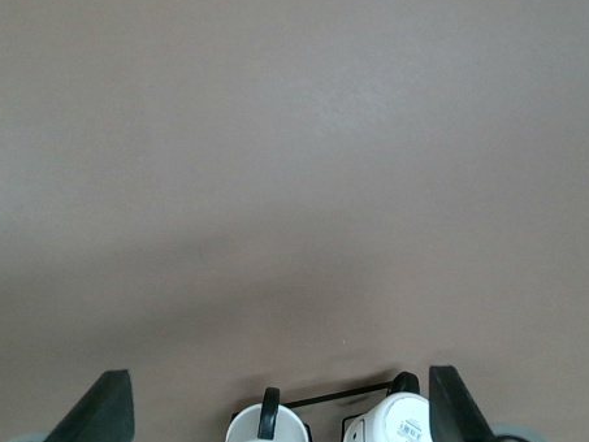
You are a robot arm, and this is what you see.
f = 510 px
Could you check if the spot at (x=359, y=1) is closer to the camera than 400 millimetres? no
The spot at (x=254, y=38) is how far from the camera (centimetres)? 57.3 centimetres
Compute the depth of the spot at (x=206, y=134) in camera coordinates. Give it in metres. 0.592 metres
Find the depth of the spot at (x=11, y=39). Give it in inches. 22.7 inches
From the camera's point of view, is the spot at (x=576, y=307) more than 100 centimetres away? no
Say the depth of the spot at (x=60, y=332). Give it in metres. 0.634 metres
